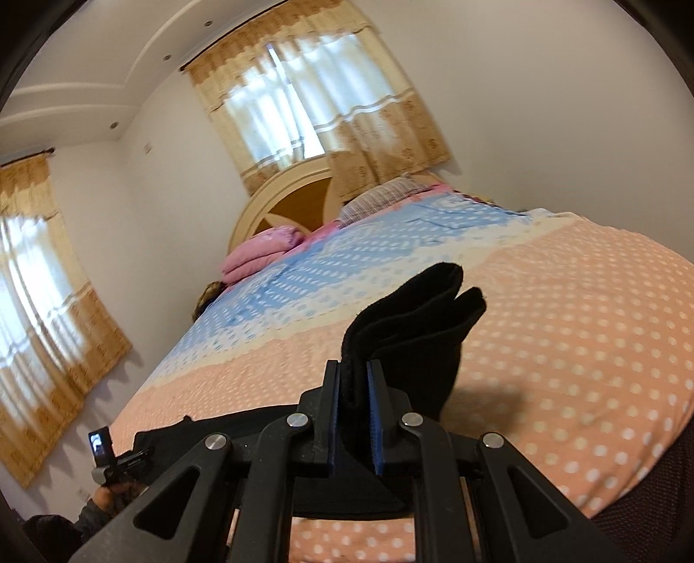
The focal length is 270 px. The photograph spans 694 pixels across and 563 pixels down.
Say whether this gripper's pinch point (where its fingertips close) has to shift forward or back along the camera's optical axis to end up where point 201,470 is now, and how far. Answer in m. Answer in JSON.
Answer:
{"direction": "back", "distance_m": 0.077}

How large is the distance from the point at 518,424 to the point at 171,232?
9.236ft

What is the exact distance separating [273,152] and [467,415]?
2116mm

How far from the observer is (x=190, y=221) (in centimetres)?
207.5

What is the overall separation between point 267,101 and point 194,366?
190.5 cm

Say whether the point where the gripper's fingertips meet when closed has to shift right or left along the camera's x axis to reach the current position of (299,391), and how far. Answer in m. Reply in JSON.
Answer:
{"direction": "left", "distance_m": 0.078}

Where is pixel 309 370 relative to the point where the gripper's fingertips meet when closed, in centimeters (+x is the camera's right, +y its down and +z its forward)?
(-7.1, 8.6, 31.3)

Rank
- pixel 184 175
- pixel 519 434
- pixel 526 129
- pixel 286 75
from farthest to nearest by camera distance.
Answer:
pixel 184 175 → pixel 286 75 → pixel 526 129 → pixel 519 434

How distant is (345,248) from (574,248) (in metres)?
0.902

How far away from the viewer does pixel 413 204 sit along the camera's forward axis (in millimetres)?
1292

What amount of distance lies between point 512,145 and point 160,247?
3.163 m

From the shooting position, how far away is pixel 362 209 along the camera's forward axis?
1.605 meters

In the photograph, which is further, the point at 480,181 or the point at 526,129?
the point at 480,181

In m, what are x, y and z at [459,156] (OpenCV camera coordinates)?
(0.818, -1.068, 1.677)

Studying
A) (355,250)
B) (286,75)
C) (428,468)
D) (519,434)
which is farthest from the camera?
(286,75)

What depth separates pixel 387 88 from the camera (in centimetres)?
147.6

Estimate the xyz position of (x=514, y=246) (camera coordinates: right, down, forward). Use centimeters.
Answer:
(31.2, -9.9, 43.2)

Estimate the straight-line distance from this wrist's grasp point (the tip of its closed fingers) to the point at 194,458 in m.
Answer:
0.086

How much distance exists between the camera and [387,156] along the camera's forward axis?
169.4 cm

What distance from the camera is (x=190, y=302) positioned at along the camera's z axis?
2302 mm

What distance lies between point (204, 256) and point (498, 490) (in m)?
2.615

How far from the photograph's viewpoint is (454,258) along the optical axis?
1.773ft

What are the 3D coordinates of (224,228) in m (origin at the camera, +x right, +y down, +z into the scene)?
(-1.089, -0.606, 2.089)

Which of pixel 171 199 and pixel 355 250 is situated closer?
pixel 355 250

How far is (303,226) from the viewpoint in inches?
78.82

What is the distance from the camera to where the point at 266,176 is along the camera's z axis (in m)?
1.855

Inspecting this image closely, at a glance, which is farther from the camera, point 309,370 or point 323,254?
point 323,254
